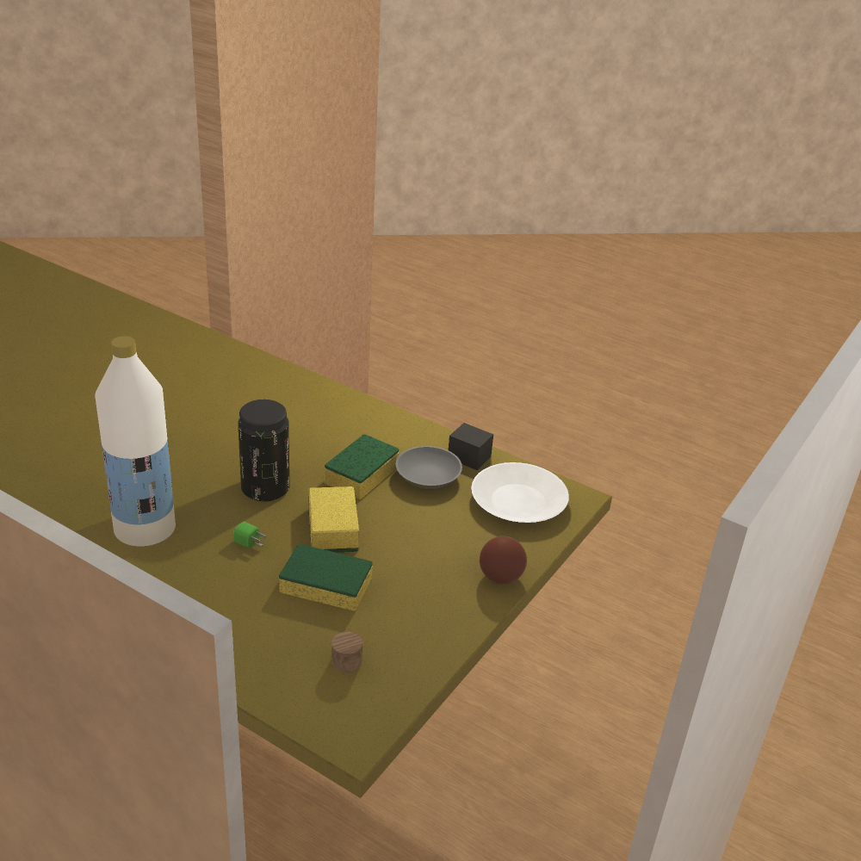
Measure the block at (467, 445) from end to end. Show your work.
Real span ≈ 7.4 cm
Edges: (449, 438), (491, 454)
Span in the image = √((491 − 449)² + (454 − 438)²) = 45 px
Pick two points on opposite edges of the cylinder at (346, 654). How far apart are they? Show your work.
Real span ≈ 4.9 cm
Edges: (346, 632), (346, 672)
Span in the image = 672 − 632 = 40 px
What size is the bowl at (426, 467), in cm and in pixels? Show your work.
Real span ≈ 10.4 cm
Edges: (396, 467), (461, 467)
Span in the image = 461 − 396 = 65 px
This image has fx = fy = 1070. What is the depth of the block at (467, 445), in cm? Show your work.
Depth = focal length × real span / span in the image = 1070 × 7.4 / 45 = 176.0 cm
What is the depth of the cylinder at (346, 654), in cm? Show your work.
Depth = focal length × real span / span in the image = 1070 × 4.9 / 40 = 131.1 cm
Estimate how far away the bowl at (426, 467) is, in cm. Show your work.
Depth = focal length × real span / span in the image = 1070 × 10.4 / 65 = 171.2 cm
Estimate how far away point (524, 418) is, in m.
3.27
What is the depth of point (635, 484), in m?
3.03
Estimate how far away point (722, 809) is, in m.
1.54
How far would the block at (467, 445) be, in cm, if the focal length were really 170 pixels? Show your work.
Depth = focal length × real span / span in the image = 170 × 7.4 / 45 = 28.0 cm
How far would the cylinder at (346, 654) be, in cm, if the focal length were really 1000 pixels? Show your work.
Depth = focal length × real span / span in the image = 1000 × 4.9 / 40 = 122.5 cm
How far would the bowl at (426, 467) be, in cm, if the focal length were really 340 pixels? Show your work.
Depth = focal length × real span / span in the image = 340 × 10.4 / 65 = 54.4 cm
